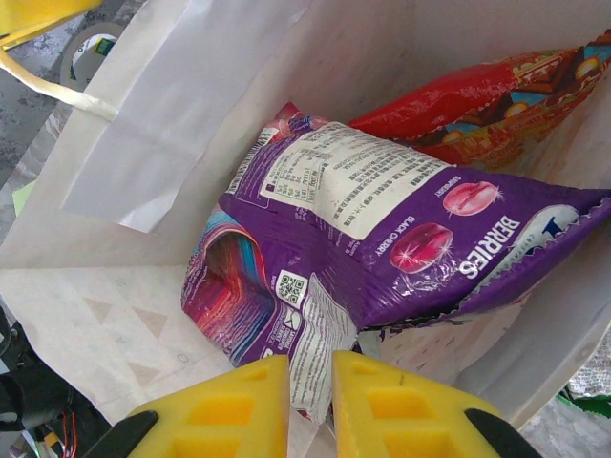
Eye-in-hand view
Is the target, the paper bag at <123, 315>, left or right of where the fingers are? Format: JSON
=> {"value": "left"}
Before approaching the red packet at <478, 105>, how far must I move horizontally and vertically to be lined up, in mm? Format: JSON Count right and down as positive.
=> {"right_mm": 72, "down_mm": -53}
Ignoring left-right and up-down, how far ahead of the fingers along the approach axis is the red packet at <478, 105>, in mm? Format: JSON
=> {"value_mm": 95}
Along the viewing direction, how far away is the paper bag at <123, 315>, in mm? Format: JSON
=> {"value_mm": 140}
